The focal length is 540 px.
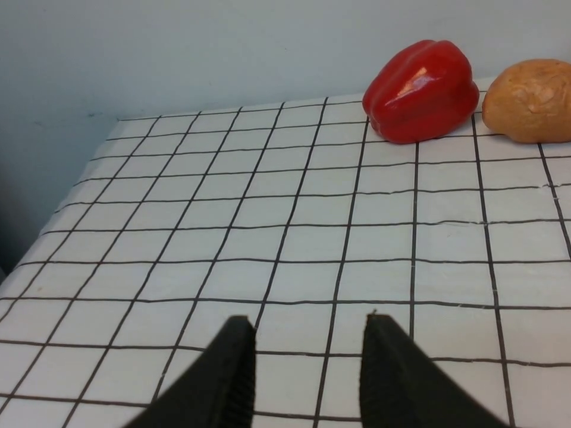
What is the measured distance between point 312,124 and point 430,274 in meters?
0.230

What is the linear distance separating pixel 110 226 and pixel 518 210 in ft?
1.005

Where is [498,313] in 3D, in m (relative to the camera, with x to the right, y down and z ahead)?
(0.120, 0.056, 0.300)

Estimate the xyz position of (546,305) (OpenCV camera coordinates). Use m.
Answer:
(0.146, 0.051, 0.297)

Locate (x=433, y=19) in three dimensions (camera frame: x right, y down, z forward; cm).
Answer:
(13.9, -18.2, 50.6)

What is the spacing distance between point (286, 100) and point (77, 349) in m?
0.339

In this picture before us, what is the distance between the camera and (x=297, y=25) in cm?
52.3

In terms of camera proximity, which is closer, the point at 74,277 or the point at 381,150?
the point at 74,277

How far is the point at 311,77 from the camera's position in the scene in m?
0.552

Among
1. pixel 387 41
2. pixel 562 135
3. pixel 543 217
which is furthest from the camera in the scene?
pixel 387 41

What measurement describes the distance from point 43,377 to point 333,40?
1.270 ft

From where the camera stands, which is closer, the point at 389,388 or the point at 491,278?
the point at 389,388

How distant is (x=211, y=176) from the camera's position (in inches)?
18.52

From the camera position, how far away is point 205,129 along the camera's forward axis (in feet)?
1.785

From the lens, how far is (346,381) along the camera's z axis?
0.924 ft

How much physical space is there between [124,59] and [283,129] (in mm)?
190

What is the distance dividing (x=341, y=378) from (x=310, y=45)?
35.6 cm

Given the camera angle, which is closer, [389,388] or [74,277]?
[389,388]

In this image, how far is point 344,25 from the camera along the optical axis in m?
0.517

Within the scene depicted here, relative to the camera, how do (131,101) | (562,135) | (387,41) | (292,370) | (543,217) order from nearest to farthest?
(292,370), (543,217), (562,135), (387,41), (131,101)

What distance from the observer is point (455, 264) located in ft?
1.101

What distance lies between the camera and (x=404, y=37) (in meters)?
0.517

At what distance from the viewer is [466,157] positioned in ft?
1.401
